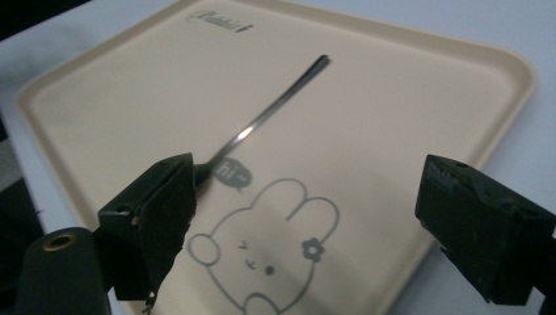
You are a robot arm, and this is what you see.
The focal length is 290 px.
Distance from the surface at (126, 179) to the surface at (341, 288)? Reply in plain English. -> It's about 158 mm.
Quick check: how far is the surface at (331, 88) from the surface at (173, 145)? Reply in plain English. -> Straight line: 126 mm.
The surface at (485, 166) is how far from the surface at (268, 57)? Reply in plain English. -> About 190 mm.
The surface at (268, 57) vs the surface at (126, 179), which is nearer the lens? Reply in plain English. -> The surface at (126, 179) is nearer.
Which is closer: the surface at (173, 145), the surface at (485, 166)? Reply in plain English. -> The surface at (485, 166) is nearer.
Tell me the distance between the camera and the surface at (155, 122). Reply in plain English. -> It's 233 mm away.
